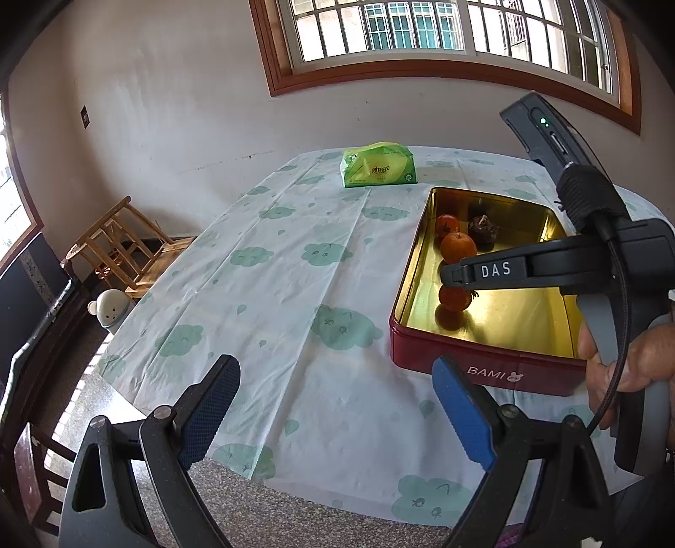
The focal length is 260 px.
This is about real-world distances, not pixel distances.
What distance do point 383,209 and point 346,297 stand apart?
0.186 m

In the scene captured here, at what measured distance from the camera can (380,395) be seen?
0.180 metres

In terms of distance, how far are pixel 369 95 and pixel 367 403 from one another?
0.943 meters

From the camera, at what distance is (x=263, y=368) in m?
0.212

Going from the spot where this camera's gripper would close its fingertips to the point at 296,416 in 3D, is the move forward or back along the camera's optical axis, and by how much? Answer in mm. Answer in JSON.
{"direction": "forward", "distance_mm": 47}

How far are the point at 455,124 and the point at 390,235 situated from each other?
0.706m

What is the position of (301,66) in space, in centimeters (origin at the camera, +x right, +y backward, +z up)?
(-14.1, -77.9, 90.9)

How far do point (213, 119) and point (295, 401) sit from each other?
1280 mm

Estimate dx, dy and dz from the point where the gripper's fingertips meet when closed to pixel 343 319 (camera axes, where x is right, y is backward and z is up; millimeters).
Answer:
(8, -108, 4)

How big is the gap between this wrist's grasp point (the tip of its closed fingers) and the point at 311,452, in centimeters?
8.7

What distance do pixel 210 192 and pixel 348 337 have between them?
4.520ft

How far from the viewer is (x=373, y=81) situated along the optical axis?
687 mm

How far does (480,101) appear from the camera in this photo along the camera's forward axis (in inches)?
23.75

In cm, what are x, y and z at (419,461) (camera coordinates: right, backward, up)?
(5.6, -13.8, -11.7)

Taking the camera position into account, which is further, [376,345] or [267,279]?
[267,279]

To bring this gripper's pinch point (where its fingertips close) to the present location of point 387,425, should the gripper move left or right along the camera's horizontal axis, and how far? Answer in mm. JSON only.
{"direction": "right", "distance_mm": 37}

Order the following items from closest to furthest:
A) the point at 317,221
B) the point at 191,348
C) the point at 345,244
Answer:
the point at 191,348
the point at 345,244
the point at 317,221

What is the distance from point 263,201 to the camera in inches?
19.03

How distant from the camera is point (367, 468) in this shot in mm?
142

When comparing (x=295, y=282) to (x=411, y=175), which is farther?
(x=411, y=175)

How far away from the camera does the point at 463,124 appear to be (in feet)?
2.247

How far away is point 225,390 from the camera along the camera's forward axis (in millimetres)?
93

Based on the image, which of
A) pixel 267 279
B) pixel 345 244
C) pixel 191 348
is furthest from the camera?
pixel 345 244

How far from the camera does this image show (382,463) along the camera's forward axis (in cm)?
14.3

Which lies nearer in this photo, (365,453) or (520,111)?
(520,111)

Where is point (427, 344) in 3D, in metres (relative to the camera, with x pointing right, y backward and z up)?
(0.061, -0.161, -0.038)

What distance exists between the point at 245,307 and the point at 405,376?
180 millimetres
